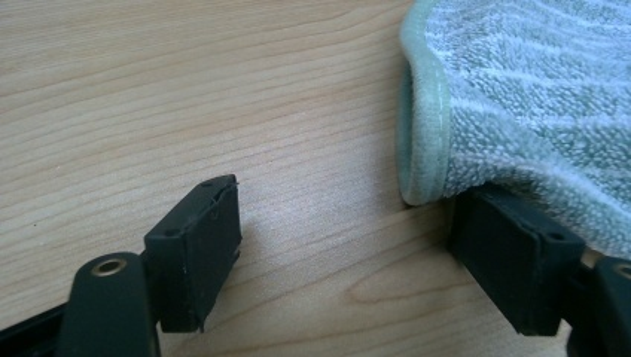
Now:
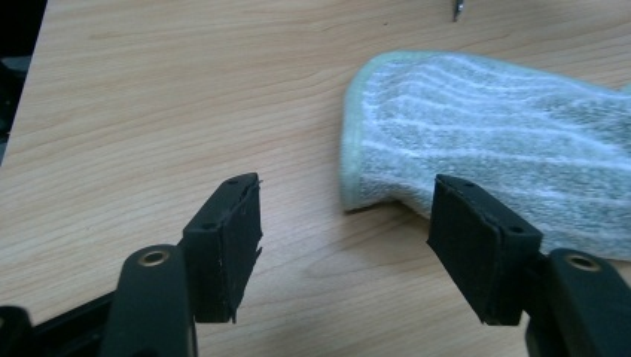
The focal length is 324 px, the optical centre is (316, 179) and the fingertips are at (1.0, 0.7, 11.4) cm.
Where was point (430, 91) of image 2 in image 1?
[535, 28]
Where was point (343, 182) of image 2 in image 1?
[421, 166]
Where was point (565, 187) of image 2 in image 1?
out of view
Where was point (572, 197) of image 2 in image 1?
out of view
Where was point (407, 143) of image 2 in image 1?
[505, 107]
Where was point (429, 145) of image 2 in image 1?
[541, 109]
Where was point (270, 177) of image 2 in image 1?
[291, 153]
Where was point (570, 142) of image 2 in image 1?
out of view
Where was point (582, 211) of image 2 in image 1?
out of view
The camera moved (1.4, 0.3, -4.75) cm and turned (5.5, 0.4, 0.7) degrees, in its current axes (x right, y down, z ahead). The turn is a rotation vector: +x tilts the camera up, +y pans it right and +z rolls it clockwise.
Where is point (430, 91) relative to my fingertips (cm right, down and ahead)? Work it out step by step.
Match in image 1: (535, 28)
Lens distortion: small
Without the rotation = (535, 28) rotated by (-5.5, -0.4, -0.7) degrees = (522, 62)
Shift in x = 522 - 430 = 92 px
Pixels from centre = 522 - 316 = 206 px
Depth = (focal length * move right - pixels from centre * move ahead) / shift = (324 * 1.4 - 206 * (-4.75)) / 92 = (453.6 - (-978.5)) / 92 = 1432.1 / 92 = 15.6 cm
Right of the camera = (x - centre x) * depth / focal length = (430 - 316) * 15.6 / 324 = 5.5 cm
Down from the camera = (y - centre y) * depth / focal length = (91 - 179) * 15.6 / 324 = -4.2 cm
Offset = (right, down, depth) - fingertips = (5.5, -4.2, 15.6) - (1.0, 0.7, 11.4) = (4.5, -4.9, 4.2) cm
Between the fingers? no
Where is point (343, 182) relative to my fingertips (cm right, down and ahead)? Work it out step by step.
Match in image 1: (421, 166)
Lens distortion: small
Without the rotation = (421, 166) rotated by (-5.5, -0.4, -0.7) degrees = (419, 196)
Shift in x = 419 - 343 = 76 px
Pixels from centre = 419 - 316 = 103 px
Depth = (focal length * move right - pixels from centre * move ahead) / shift = (324 * 1.4 - 103 * (-4.75)) / 76 = (453.6 - (-489.25)) / 76 = 942.85 / 76 = 12.4 cm
Right of the camera = (x - centre x) * depth / focal length = (343 - 316) * 12.4 / 324 = 1.0 cm
Down from the camera = (y - centre y) * depth / focal length = (182 - 179) * 12.4 / 324 = 0.1 cm
Offset = (right, down, depth) - fingertips = (1.0, 0.1, 12.4) - (1.0, 0.7, 11.4) = (0.0, -0.6, 1.0) cm
Between the fingers? maybe
